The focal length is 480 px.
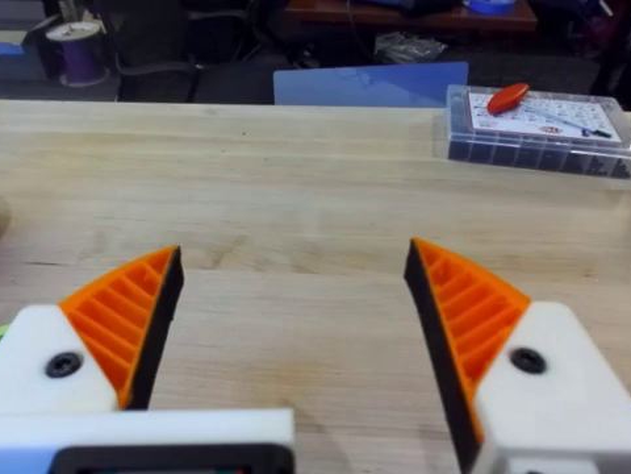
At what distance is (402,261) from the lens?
41.7 centimetres

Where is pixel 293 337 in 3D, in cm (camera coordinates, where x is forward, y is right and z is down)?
(35.3, -1.6, 7.4)

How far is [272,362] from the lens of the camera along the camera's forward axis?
13.19 inches

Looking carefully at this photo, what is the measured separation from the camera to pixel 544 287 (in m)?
0.399

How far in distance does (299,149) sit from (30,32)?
2946 millimetres

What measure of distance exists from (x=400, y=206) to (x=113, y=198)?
0.939 ft

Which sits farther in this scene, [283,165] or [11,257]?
[283,165]

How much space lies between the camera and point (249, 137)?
573 mm

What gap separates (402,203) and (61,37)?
2.917 m

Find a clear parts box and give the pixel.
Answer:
(546,125)

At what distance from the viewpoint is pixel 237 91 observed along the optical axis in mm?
1533

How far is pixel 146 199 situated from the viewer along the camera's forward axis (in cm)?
47.3

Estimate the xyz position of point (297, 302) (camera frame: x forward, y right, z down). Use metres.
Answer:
(0.378, -0.014, 0.051)

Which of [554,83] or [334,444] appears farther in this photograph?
[554,83]

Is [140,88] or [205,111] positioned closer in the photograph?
[205,111]

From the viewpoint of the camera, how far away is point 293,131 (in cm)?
58.6

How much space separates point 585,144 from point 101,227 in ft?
1.602

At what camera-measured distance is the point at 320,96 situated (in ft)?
4.925
